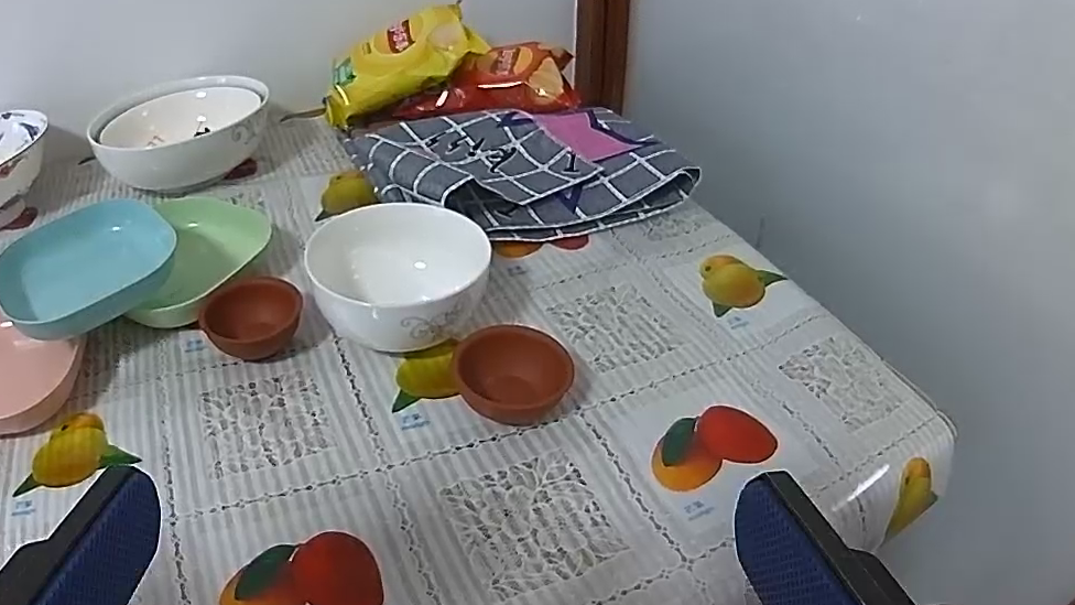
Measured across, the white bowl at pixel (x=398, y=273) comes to 12 centimeters.
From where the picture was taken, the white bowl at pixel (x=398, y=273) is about 49 centimeters away.
